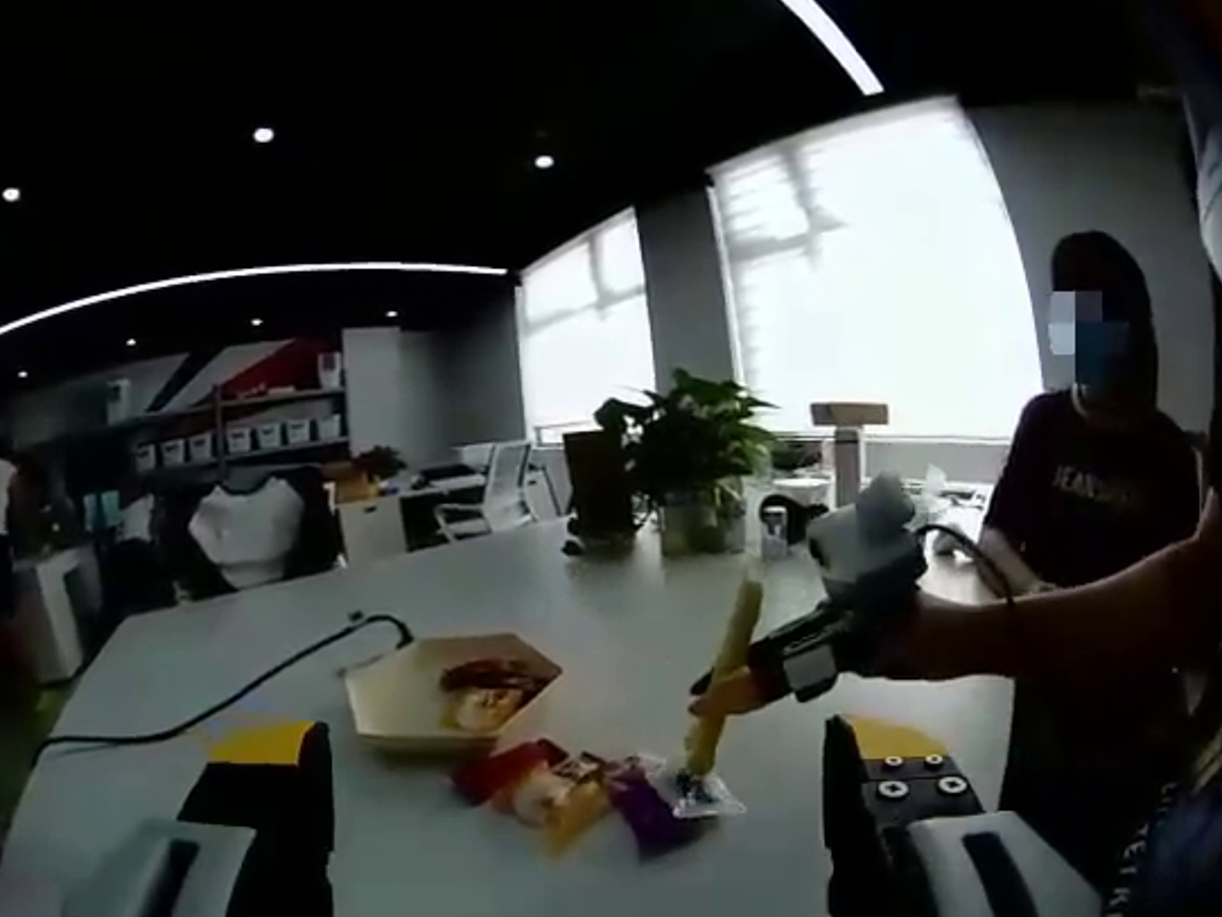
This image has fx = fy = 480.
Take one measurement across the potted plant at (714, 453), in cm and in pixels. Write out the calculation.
Actual span: about 29.0 cm
Edge pixels: (637, 494), (762, 429)
Apparent span = sqrt((762 - 637)^2 + (494 - 429)^2) = 141 px
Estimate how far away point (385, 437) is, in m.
4.61
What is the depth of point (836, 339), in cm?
200.5
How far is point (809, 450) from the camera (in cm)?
170.8
